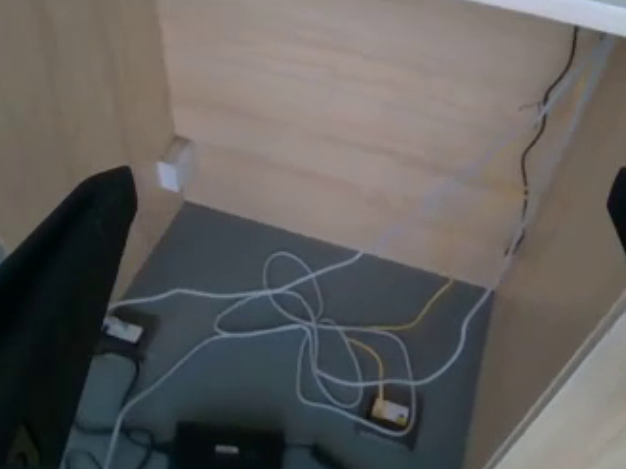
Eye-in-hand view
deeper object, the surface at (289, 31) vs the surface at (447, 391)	the surface at (447, 391)
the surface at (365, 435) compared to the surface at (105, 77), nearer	the surface at (105, 77)
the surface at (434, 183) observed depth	1.2 m
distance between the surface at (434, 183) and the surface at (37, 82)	0.7 m
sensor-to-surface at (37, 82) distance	0.9 m
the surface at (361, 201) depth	1.3 m
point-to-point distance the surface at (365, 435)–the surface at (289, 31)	0.8 m
